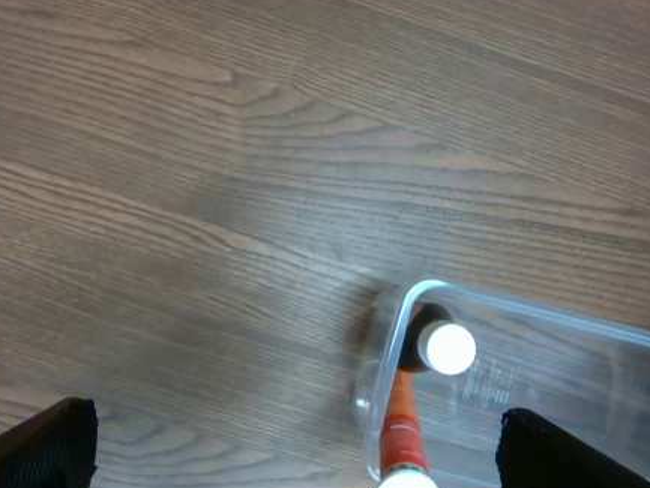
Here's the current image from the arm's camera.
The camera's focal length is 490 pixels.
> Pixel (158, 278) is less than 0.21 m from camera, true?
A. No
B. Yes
A
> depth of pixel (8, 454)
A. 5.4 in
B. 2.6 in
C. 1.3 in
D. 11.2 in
B
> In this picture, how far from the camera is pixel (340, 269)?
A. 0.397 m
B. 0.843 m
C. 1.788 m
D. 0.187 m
A
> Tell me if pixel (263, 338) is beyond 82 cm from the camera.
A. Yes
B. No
B
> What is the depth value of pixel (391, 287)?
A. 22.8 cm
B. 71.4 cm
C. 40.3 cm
C
